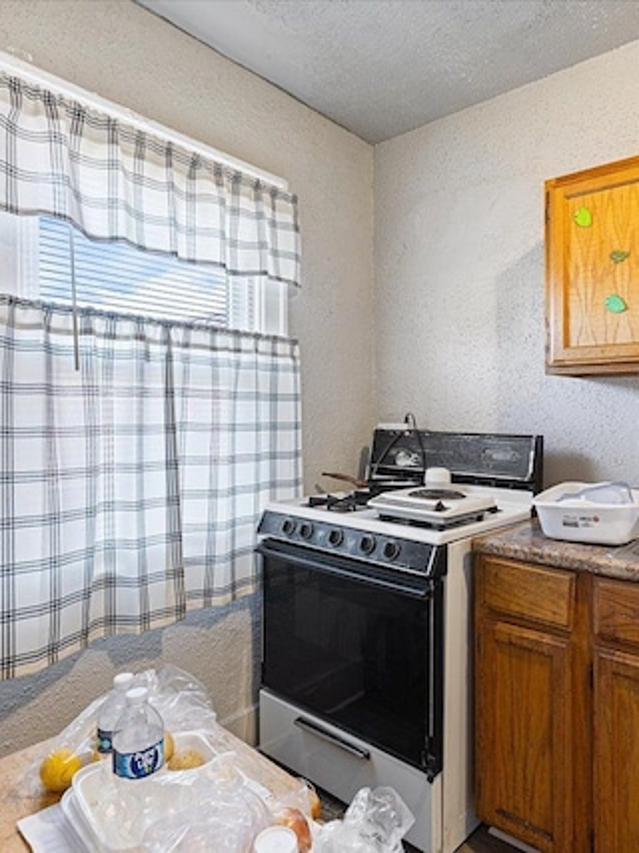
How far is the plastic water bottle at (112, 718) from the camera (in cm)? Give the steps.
Opposite edges: (129, 672), (99, 756)
Physical span ~ 18.0 cm
Span in the image = sqrt((129 - 99)**2 + (756 - 672)**2) = 89 px
Focal length ~ 580 px
Depth = focal length * physical span / span in the image = 580 * 18.0 / 89 = 117.3 cm
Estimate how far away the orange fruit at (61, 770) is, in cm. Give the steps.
Opposite edges: (40, 764), (84, 764)
Physical span ~ 8.5 cm
Span in the image = 84 - 40 = 44 px
Depth = focal length * physical span / span in the image = 580 * 8.5 / 44 = 112.0 cm
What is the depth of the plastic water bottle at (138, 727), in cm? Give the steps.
Opposite edges: (139, 685), (137, 779)
Physical span ~ 16.6 cm
Span in the image = sqrt((139 - 137)**2 + (779 - 685)**2) = 94 px
Depth = focal length * physical span / span in the image = 580 * 16.6 / 94 = 102.4 cm
